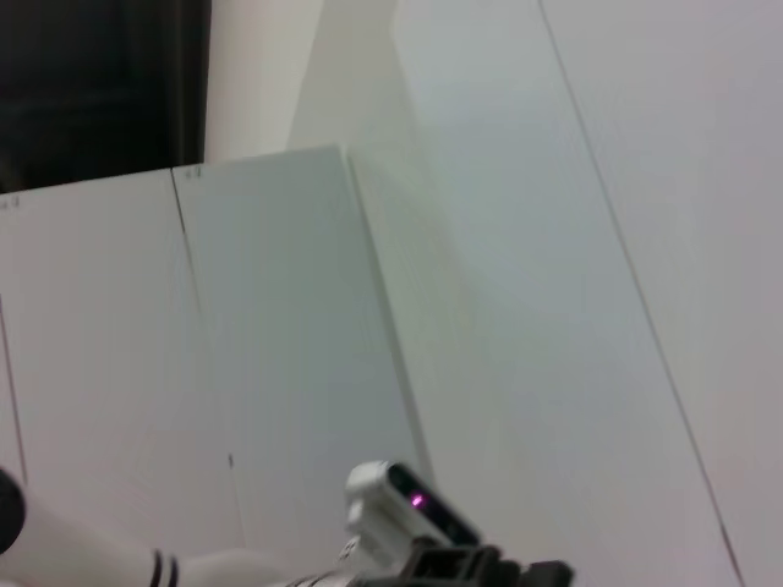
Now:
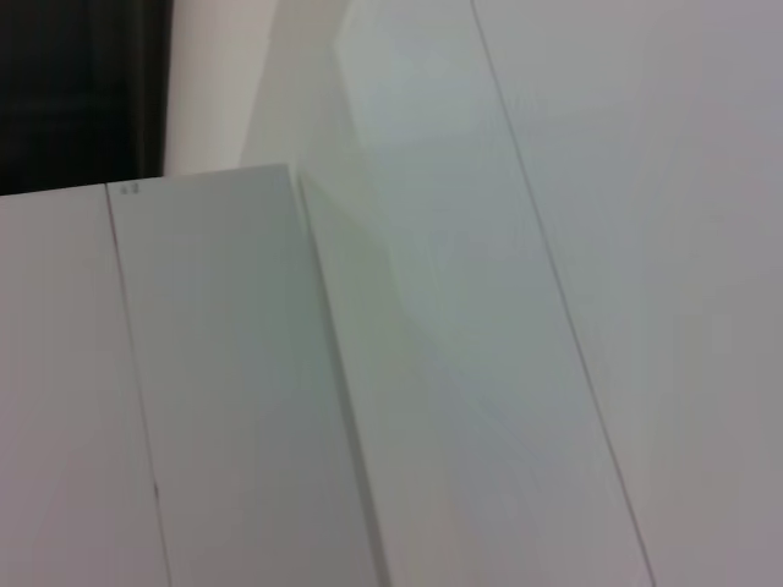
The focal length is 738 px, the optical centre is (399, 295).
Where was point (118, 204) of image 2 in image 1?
[182, 188]
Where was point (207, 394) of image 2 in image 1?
[270, 363]
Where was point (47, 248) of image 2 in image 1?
[119, 230]
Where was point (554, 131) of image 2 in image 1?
[612, 101]
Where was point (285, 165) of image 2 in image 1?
[337, 148]
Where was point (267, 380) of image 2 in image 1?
[325, 350]
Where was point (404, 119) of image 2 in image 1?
[462, 97]
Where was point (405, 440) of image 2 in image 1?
[462, 398]
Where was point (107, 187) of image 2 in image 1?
[172, 173]
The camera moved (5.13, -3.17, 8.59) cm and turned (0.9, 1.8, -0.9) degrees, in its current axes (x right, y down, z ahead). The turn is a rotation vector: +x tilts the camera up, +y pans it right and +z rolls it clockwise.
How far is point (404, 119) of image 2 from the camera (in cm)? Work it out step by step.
In image 1: (462, 97)
Lens distortion: small
Corrected for the turn = (462, 97) rotated by (-0.9, -1.8, 0.9) degrees = (441, 111)
Disparity in x = 441 - 404 = 37 px
Pixels from centre = 441 - 399 = 42 px
Depth = (focal length * move right - pixels from centre * move ahead) / disparity = (738 * 5.13 - 42 * 8.59) / 37 = (3785.94 - 360.78) / 37 = 3425.16 / 37 = 92.6 cm
